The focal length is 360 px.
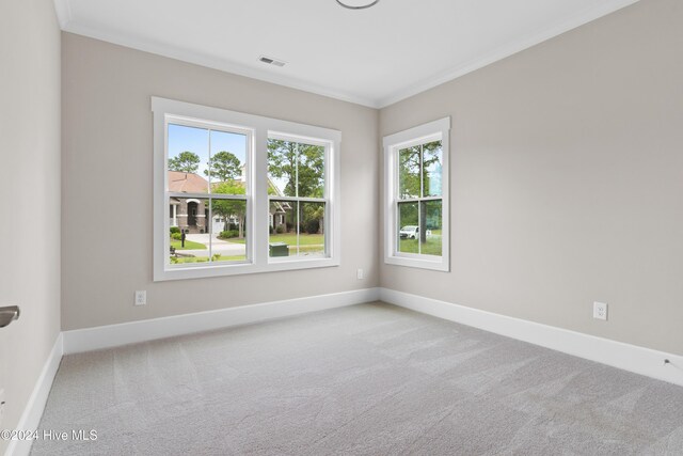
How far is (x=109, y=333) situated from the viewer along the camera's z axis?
123 inches

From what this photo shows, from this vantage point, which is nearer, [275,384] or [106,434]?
[106,434]

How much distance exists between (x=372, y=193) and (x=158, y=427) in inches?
144

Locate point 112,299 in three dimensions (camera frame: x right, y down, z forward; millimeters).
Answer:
(-2010, 628, 3170)

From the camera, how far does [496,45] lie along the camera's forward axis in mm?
3379

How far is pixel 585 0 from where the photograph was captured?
107 inches

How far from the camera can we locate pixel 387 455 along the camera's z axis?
170 cm

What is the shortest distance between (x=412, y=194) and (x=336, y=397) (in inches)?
115

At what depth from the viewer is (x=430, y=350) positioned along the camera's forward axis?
306cm

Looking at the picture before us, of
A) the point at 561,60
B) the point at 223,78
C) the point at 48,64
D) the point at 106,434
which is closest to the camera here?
the point at 106,434

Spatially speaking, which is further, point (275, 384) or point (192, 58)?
point (192, 58)

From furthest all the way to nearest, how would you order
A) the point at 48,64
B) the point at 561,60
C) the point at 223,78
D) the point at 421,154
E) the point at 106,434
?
the point at 421,154
the point at 223,78
the point at 561,60
the point at 48,64
the point at 106,434

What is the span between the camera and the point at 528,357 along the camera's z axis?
9.54 ft

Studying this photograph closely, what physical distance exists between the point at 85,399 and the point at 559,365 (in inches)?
129

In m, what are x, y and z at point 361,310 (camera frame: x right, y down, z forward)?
(0.24, 1.01, 4.42)

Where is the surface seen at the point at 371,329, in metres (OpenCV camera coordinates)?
(0.31, 1.03, 3.65)

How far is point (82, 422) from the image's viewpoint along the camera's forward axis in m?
1.98

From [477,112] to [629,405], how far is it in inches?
108

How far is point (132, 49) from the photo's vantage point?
3256 millimetres

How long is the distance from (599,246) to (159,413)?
327 centimetres

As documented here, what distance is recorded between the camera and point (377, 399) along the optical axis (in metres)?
2.24

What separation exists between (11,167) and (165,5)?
1.91 meters
